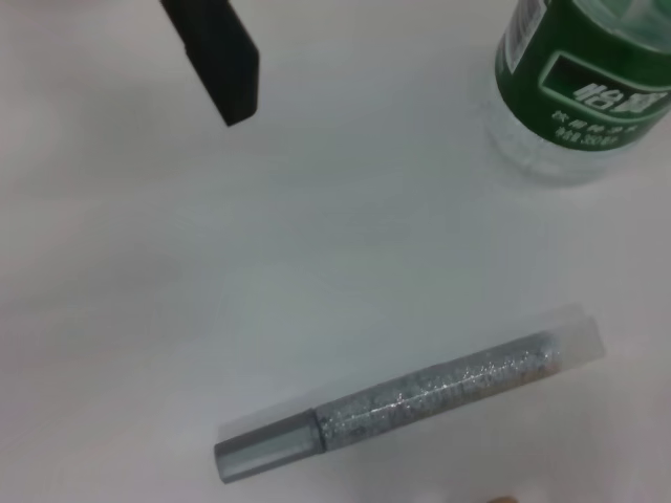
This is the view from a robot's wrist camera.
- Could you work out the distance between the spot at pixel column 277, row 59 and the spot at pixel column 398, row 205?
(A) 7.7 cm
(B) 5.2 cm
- (A)
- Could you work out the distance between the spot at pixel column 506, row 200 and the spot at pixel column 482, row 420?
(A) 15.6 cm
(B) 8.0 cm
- (B)
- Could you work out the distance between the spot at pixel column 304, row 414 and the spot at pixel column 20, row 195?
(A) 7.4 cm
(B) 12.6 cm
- (B)
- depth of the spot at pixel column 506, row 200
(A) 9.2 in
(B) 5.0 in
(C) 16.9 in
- (A)
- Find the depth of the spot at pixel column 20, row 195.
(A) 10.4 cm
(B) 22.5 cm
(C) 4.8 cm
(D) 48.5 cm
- (B)
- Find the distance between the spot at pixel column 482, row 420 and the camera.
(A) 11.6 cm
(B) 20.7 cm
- (B)
